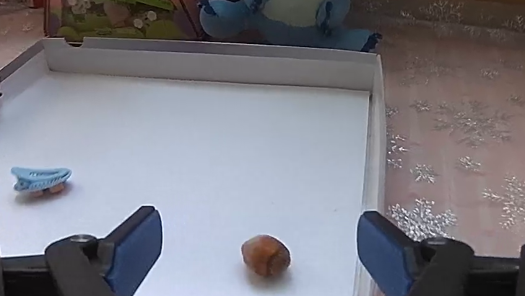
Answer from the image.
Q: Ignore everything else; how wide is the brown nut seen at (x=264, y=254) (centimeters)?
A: Approximately 2.3 centimeters.
